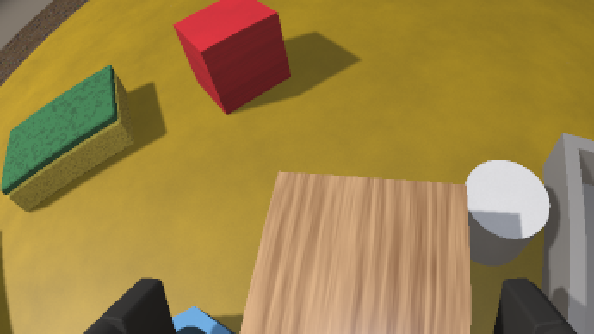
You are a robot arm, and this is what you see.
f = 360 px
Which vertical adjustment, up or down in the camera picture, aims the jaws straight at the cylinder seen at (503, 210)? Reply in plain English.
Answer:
In the camera picture, the jaws need to travel toward the cylinder seen at (503, 210) by going up.
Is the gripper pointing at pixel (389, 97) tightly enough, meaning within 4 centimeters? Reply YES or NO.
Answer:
NO
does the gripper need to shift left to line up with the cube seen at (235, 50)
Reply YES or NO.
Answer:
YES
